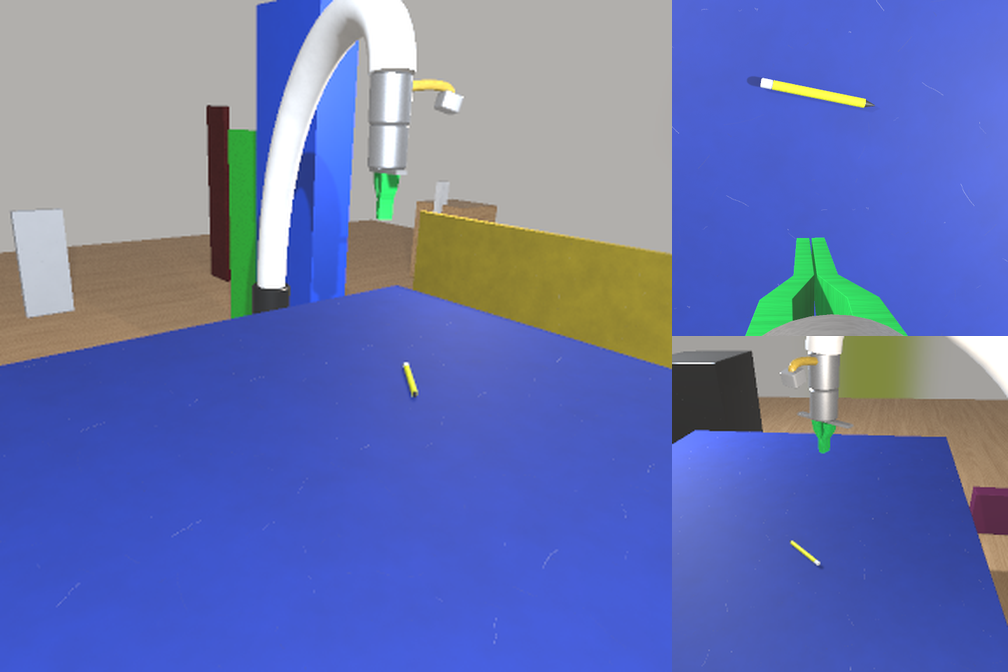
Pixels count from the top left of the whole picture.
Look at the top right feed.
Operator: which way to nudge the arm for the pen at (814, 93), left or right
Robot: right
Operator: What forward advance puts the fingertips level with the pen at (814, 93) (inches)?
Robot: 9.5 inches
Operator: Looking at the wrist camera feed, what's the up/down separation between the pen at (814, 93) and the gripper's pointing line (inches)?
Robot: 2.0 inches up
